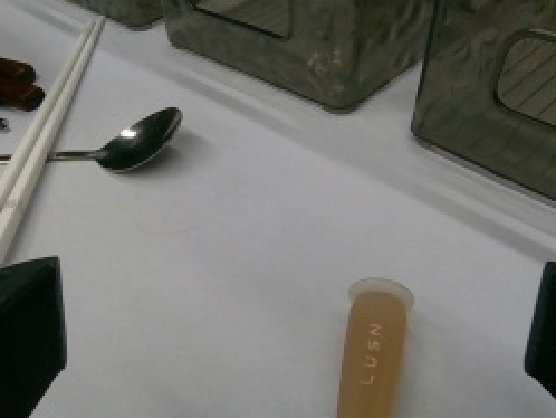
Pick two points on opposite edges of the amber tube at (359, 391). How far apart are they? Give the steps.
Real size ≈ 1.5 cm
Edge pixels: (340, 389), (396, 396)
Size in the image = √((396 - 340)² + (396 - 389)²) = 56 px
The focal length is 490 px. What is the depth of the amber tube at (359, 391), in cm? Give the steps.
Distance = focal length · real size / size in the image = 490 · 1.5 / 56 = 13.1 cm
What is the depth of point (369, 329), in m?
0.147
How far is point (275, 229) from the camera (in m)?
0.199
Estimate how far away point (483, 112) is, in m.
0.194
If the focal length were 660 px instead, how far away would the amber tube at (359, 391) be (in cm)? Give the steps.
Distance = focal length · real size / size in the image = 660 · 1.5 / 56 = 17.7 cm
